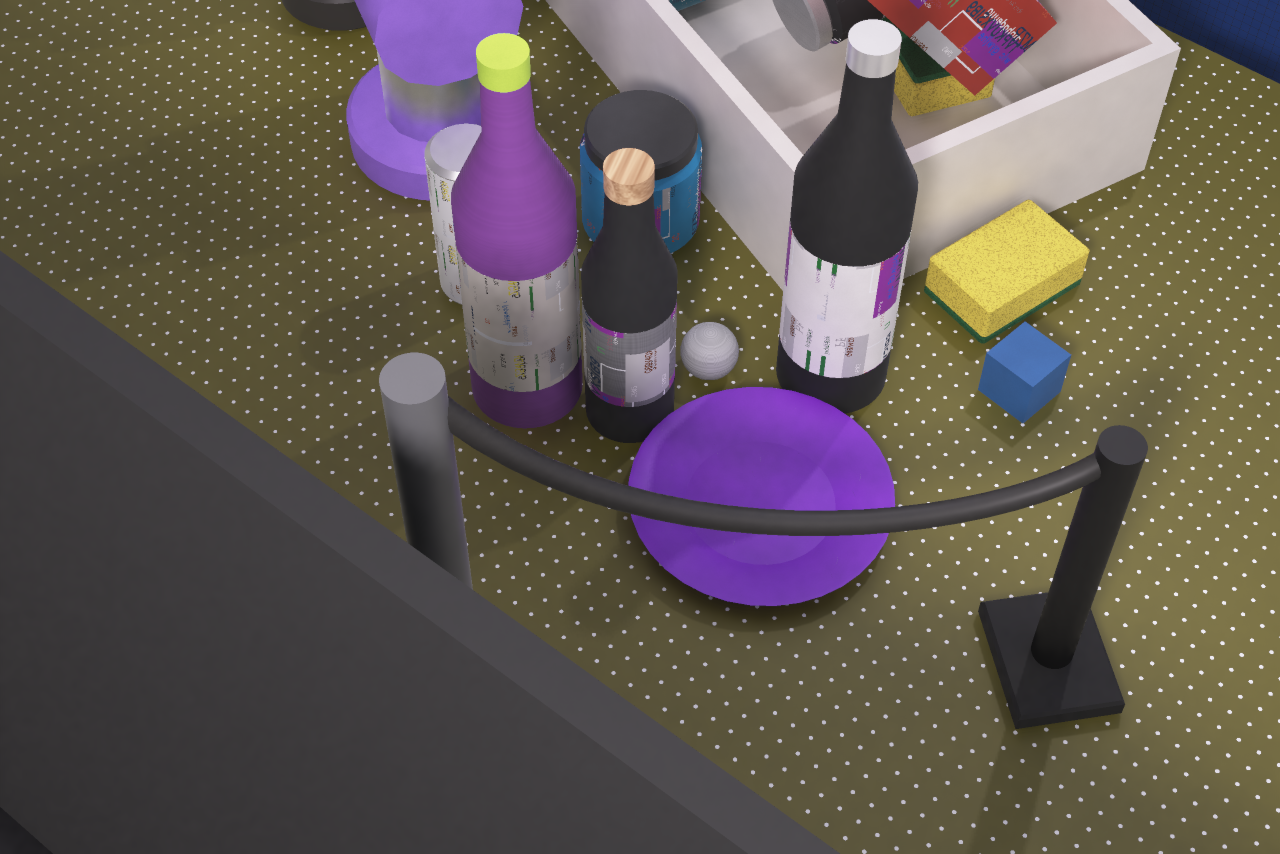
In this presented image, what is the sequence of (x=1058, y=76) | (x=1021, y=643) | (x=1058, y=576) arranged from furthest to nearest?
(x=1058, y=76), (x=1021, y=643), (x=1058, y=576)

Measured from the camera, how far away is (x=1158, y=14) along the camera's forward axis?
171.5 cm

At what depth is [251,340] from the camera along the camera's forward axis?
1.330 m

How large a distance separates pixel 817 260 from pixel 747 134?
6.40 inches

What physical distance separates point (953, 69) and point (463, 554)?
2.031ft

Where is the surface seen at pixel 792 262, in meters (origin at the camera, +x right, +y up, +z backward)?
(0.096, 0.104, -1.206)

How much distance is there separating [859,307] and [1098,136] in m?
0.281

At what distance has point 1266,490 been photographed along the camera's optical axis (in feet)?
4.117

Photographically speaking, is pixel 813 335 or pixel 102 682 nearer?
pixel 102 682

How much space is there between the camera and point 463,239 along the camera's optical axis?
1.156 metres

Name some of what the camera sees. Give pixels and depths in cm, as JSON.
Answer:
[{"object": "jar", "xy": [668, 148], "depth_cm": 131.1}, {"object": "sponge", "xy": [1005, 271], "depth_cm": 132.1}]

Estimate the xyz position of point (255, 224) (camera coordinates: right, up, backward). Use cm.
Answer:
(-28.1, 14.8, -139.6)

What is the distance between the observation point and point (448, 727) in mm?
781

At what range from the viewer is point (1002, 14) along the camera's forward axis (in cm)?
135.7

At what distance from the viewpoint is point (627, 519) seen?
1.240 metres

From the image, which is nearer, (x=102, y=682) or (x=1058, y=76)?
(x=102, y=682)

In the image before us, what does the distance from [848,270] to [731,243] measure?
0.730ft

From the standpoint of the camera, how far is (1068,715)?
45.04 inches
